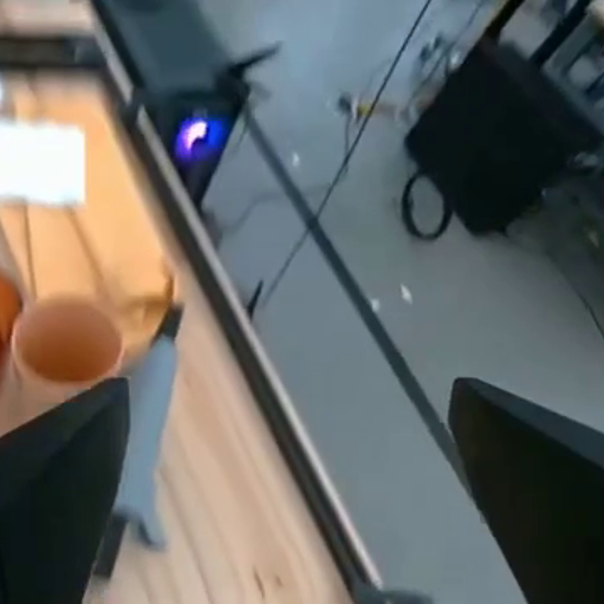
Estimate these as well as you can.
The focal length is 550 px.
(1) Is the tan cup located on the left relative to the gripper in this image? (yes/no)
Solution: Yes.
(2) Moving forward 61 cm along where it's aimed, does the hand stay short of the tan cup? (yes/no)
Solution: No.
